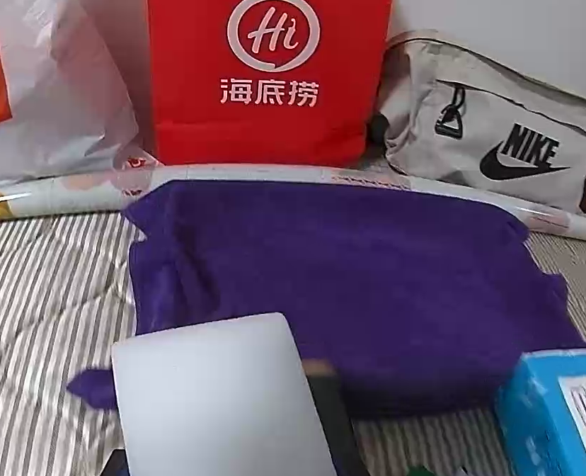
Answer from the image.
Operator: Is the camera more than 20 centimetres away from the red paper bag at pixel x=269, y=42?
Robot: yes
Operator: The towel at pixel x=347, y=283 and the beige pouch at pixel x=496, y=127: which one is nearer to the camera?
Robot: towel
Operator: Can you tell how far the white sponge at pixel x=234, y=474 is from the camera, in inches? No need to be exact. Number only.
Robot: 3
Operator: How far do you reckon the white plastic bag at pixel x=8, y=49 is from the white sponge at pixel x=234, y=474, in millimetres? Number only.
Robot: 358
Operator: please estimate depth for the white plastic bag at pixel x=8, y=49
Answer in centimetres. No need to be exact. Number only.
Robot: 28
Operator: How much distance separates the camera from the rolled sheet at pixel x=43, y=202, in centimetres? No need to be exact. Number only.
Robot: 35
